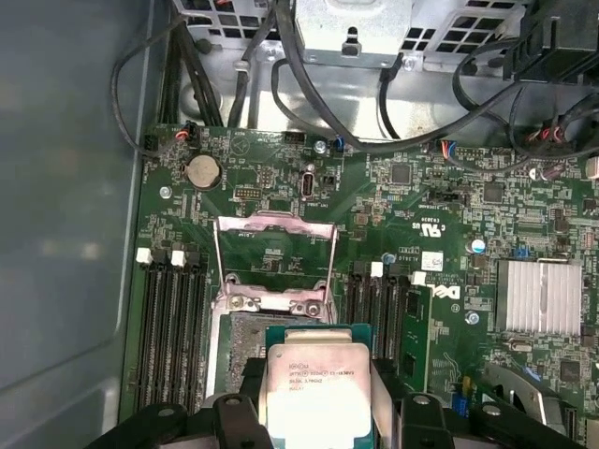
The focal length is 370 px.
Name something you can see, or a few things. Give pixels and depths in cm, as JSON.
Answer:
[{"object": "socket", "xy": [245, 331], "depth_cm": 22.4}, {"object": "cover", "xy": [277, 221], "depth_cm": 22.7}, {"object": "green board", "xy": [449, 187], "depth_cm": 23.0}, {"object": "cpu", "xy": [319, 380], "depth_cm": 15.2}]

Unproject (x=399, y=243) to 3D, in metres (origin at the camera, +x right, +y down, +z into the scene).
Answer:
(0.063, 0.009, 0.229)

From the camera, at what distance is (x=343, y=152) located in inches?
9.12

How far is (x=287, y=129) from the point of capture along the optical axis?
0.247m

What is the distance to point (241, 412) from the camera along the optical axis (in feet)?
0.332

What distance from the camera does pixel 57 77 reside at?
149mm

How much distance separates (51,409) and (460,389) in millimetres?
218

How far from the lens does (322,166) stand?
23.3 centimetres

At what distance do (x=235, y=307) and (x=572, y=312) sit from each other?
197 mm

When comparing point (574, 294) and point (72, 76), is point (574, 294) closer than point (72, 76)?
No

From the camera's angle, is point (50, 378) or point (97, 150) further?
point (97, 150)

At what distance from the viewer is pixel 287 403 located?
15.1 centimetres

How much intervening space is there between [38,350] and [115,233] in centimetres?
7.5

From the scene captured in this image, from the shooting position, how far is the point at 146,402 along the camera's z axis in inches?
8.77

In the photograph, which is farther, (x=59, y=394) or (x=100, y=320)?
(x=100, y=320)

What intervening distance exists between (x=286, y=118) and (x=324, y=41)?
0.315ft

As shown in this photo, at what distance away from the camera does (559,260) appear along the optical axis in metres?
0.223

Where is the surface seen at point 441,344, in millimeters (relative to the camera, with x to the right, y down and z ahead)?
(88, 71, 225)
